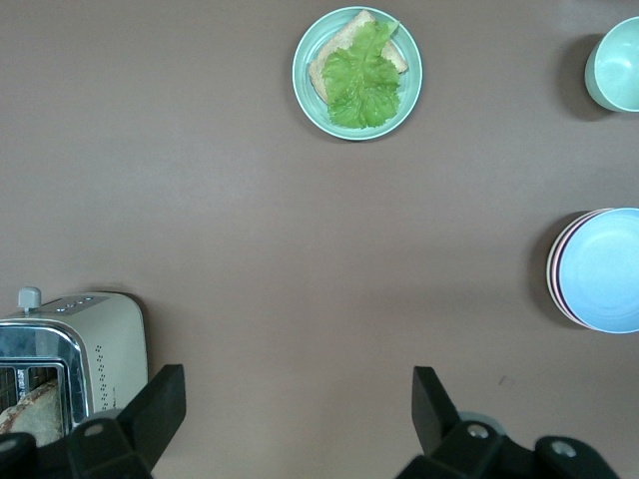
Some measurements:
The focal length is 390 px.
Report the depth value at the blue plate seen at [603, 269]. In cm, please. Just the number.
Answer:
62.7
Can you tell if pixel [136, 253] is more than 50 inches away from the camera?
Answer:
Nope.
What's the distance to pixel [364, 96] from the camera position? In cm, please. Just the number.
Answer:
59.4
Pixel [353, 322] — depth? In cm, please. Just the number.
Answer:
64.7
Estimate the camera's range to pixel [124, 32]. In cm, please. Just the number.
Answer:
60.3
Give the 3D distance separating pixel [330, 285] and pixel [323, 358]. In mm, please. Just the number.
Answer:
125
